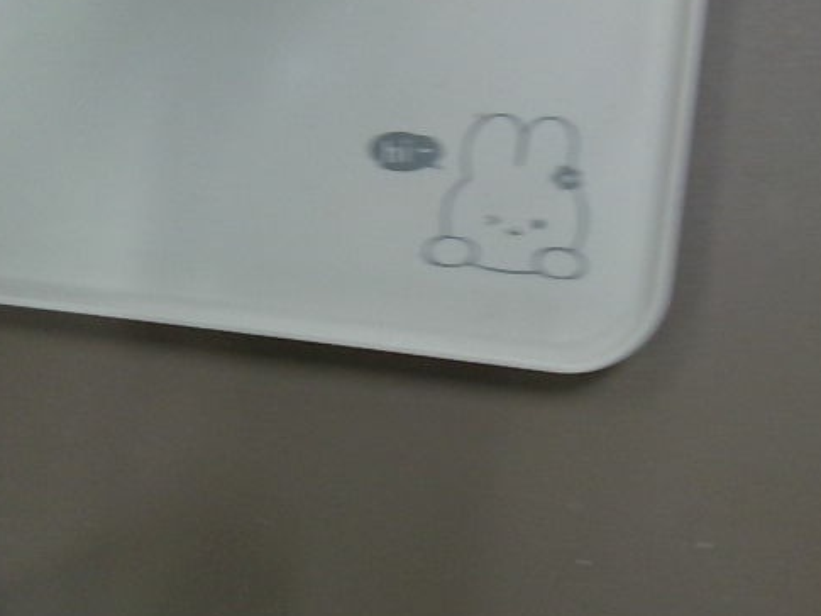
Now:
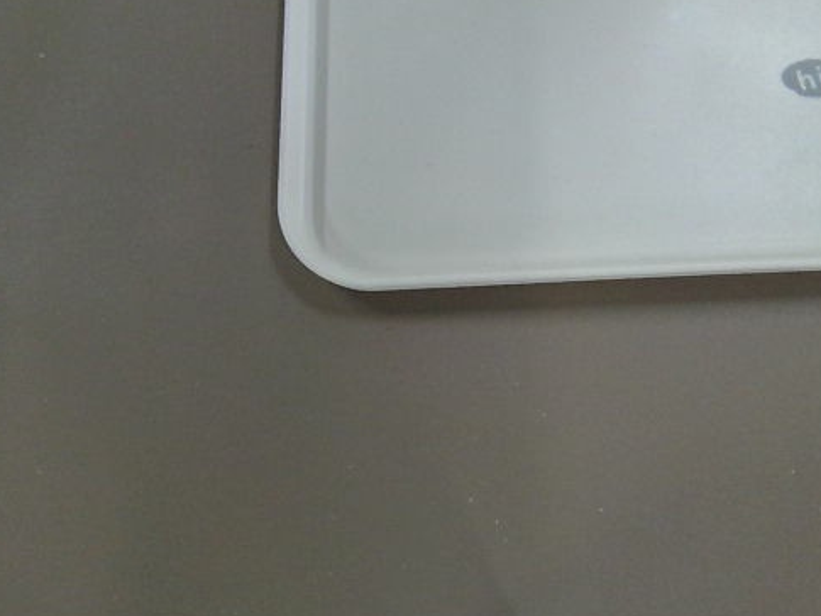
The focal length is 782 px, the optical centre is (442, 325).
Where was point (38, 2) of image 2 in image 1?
out of view
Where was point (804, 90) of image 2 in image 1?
[386, 163]
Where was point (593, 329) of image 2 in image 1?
[134, 363]
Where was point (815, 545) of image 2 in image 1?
[266, 593]
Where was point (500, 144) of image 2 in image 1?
[99, 173]
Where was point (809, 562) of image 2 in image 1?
[258, 607]
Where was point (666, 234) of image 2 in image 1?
[220, 284]
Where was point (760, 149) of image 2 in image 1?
[328, 215]
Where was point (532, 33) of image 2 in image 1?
[157, 66]
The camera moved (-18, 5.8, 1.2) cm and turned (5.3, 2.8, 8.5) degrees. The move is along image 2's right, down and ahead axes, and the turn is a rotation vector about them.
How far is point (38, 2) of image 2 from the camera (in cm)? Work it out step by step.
In image 1: out of view, so can't triangulate
Depth ≈ 33.1 cm
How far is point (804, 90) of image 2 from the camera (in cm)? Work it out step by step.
In image 1: (386, 163)
Lens distortion: small
Corrected for the turn = (386, 163) rotated by (-5.3, -2.8, -8.5) degrees = (331, 249)
Shift in x = 331 - 804 = -473 px
Pixels from centre = 331 - 442 = -111 px
Depth = (focal length · move right - pixels from centre · move ahead) / shift = (782 · (-18) - (-111) · 1.2) / (-473) = (-14076 - (-133.2)) / (-473) = -13942.8 / (-473) = 29.5 cm
